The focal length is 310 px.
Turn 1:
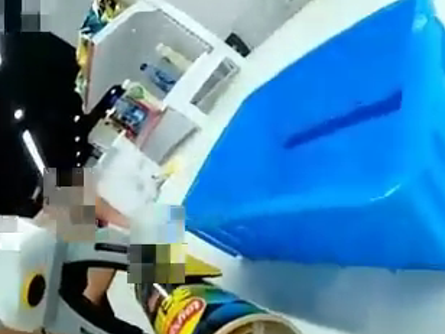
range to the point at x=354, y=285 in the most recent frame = 15.3 centimeters.
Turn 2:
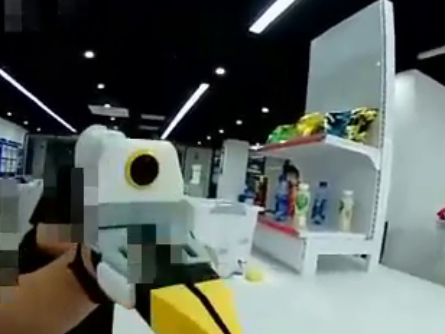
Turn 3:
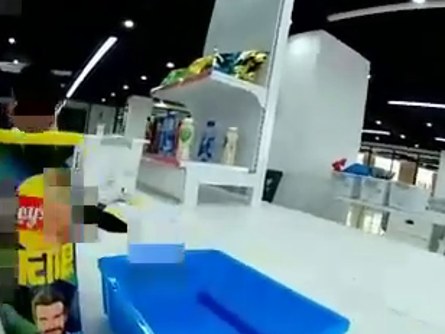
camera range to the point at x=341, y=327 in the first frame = 14.1 centimeters.
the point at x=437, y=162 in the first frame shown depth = 9.5 centimeters.
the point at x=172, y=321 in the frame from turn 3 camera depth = 32.6 centimeters.
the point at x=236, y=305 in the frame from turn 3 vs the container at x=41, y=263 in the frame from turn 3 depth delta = 19.1 centimeters.
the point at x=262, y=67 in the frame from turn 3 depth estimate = 135.5 centimeters.
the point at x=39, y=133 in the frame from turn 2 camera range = 566.8 centimeters.
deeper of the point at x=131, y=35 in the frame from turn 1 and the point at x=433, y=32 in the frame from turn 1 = The point at x=131, y=35 in the frame from turn 1.
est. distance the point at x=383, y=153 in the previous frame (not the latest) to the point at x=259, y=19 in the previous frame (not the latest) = 186.8 centimeters.
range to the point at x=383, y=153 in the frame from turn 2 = 114.8 centimeters.
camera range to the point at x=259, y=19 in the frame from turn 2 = 248.0 centimeters.
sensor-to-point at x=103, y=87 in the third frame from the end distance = 146.1 centimeters.
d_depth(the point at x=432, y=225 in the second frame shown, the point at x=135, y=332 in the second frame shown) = 178.9 centimeters.
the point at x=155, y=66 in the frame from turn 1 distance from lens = 135.8 centimeters.
